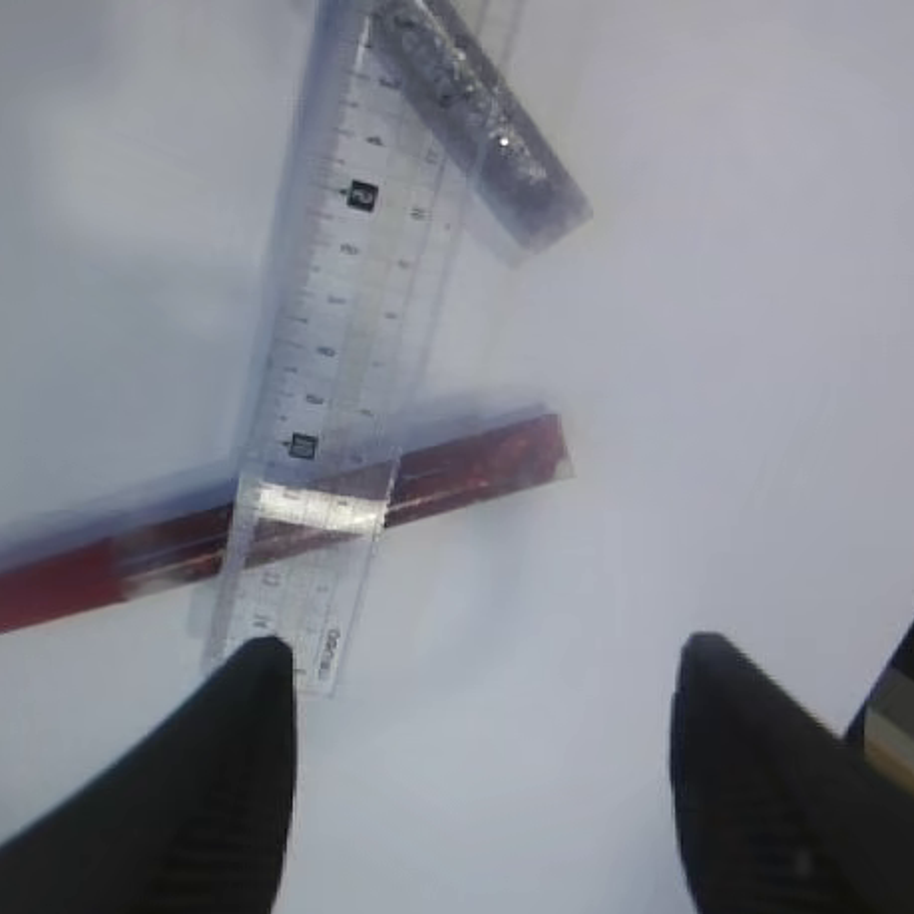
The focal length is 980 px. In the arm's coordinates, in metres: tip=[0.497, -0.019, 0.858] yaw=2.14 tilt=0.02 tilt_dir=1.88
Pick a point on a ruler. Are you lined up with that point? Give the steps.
Ruler: at (375, 200)
Going straight down, the gripper lands at: (474, 441)
Gap right in the picture ≈ -0.019 m
Gap up in the picture ≈ 0.048 m
Picture right, in the arm's axes = (cos(yaw), sin(yaw)) = (cos(2.14), sin(2.14)) = (-0.539, 0.842)
Picture up, in the arm's axes = (-sin(yaw), cos(yaw)) = (-0.842, -0.539)
Move = gap right * picture right + gap up * picture up = -0.019 * (-0.539, 0.842) + 0.048 * (-0.842, -0.539) = (-0.030, -0.042) m
Target = tip + move = (0.497, -0.019) + (-0.030, -0.042) = (0.467, -0.061) m
Distance to move = sqrt((-0.030)^2 + (-0.042)^2) = 0.052 m
Lined up (within 0.02 m)? 0.052 >= 0.02, so no
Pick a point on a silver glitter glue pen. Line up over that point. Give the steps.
Silver glitter glue pen: at (458, 94)
Going straight down, the gripper lands at: (474, 441)
Gap right in the picture ≈ -0.003 m
Gap up in the picture ≈ 0.067 m
Picture right, in the arm's axes = (cos(yaw), sin(yaw)) = (cos(2.14), sin(2.14)) = (-0.539, 0.842)
Picture up, in the arm's axes = (-sin(yaw), cos(yaw)) = (-0.842, -0.539)
Move = gap right * picture right + gap up * picture up = -0.003 * (-0.539, 0.842) + 0.067 * (-0.842, -0.539) = (-0.055, -0.039) m
Target = tip + move = (0.497, -0.019) + (-0.055, -0.039) = (0.442, -0.058) m
Distance to move = sqrt((-0.055)^2 + (-0.039)^2) = 0.067 m
Lined up to begin with (within 0.02 m)? 0.067 >= 0.02, so no
